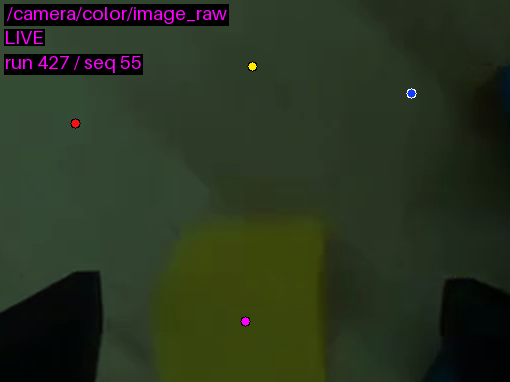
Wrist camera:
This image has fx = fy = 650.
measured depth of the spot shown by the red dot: 0.14 meters
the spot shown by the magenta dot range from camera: 0.12 meters
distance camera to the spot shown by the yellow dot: 0.13 meters
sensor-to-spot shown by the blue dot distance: 0.13 meters
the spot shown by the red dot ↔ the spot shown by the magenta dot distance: 0.06 meters
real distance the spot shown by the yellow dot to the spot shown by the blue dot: 0.03 meters
